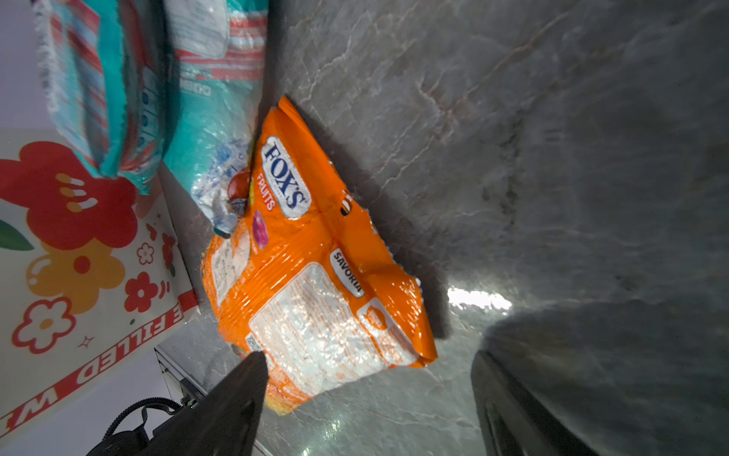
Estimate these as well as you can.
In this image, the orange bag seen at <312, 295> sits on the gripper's left.
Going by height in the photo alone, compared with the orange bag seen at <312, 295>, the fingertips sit lower.
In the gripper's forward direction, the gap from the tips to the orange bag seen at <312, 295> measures 3 cm.
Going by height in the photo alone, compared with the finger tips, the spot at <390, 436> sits lower.
